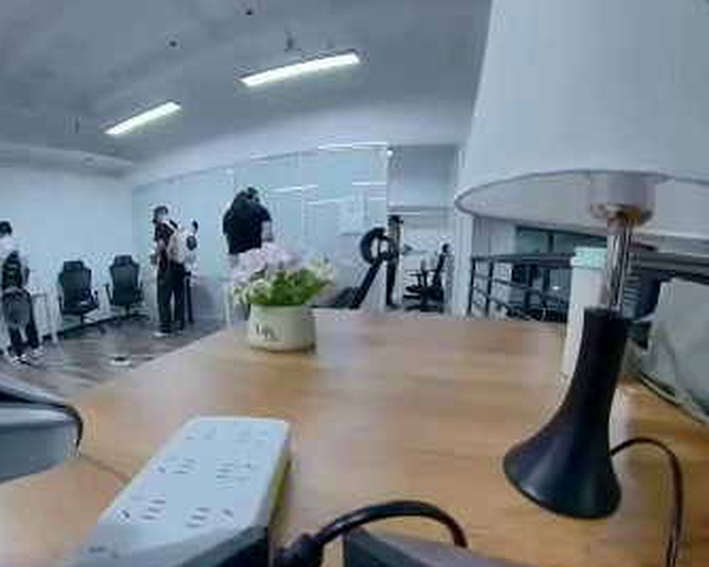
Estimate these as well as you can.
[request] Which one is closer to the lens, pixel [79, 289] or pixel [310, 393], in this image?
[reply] pixel [310, 393]
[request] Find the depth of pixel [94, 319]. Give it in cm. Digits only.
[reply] 420.0
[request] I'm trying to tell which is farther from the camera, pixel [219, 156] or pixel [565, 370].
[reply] pixel [219, 156]
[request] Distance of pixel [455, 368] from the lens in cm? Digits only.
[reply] 46.7
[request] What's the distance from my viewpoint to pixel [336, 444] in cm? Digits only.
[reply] 25.4
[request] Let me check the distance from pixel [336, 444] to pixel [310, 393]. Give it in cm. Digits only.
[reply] 11.4
